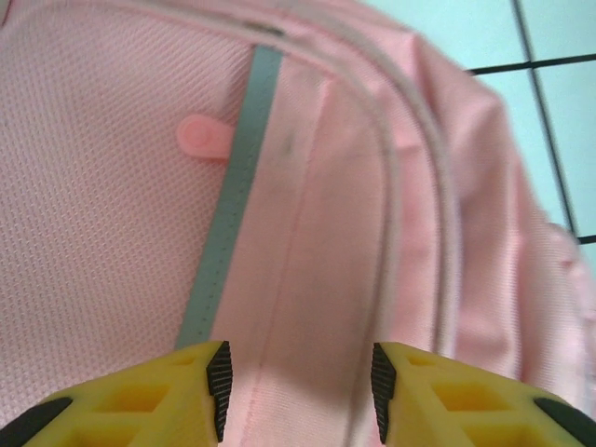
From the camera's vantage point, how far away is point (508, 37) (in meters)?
0.205

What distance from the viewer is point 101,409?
6.2 cm

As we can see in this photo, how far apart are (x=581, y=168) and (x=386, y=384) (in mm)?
186

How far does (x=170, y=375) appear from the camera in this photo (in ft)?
0.237

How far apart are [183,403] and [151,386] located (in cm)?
1.2

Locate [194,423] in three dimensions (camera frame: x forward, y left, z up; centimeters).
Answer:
(6.4, 1.8, -3.4)

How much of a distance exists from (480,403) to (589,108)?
20.5 centimetres

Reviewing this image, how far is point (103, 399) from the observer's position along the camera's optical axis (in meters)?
0.064

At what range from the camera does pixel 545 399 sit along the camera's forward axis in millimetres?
64

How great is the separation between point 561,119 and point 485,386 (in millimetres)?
191

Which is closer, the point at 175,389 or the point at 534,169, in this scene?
the point at 175,389

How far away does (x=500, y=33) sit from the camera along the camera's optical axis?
20.5 centimetres

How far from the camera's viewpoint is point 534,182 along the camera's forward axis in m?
0.194

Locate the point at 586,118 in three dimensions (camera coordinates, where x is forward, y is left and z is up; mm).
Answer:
(199, -158, 58)

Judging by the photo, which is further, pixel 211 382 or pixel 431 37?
pixel 431 37

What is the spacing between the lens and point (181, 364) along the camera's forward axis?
0.252ft

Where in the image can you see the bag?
[308, 234]
